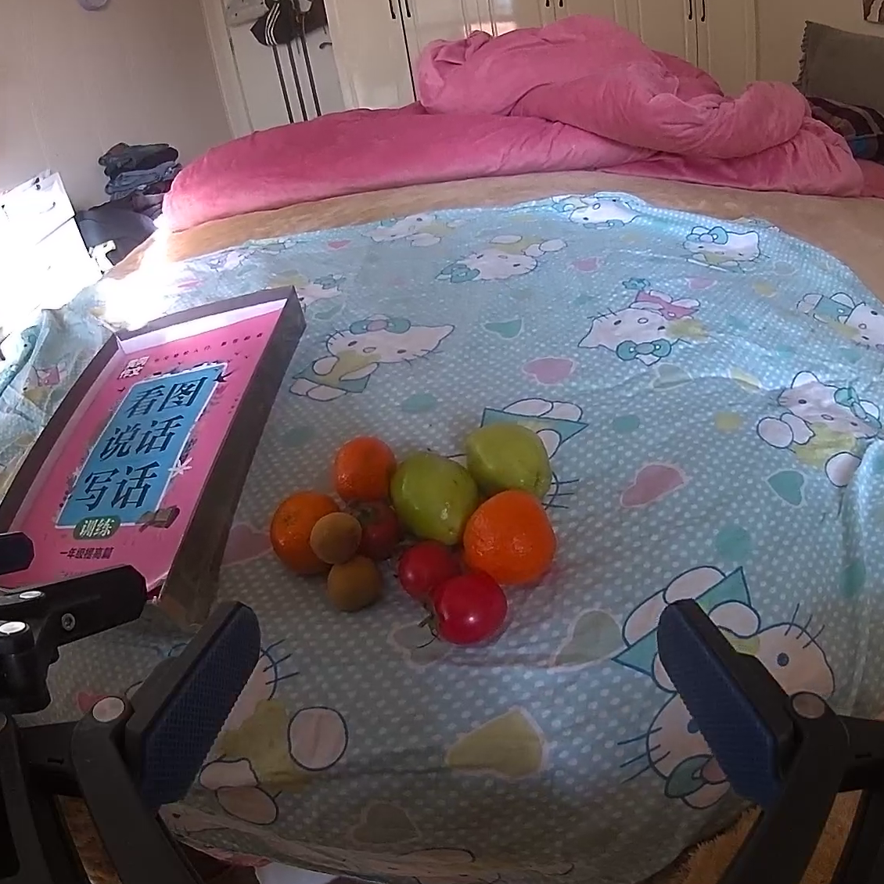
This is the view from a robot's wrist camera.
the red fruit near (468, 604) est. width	3cm
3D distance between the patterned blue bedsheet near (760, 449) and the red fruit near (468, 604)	19cm
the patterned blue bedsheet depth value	24cm
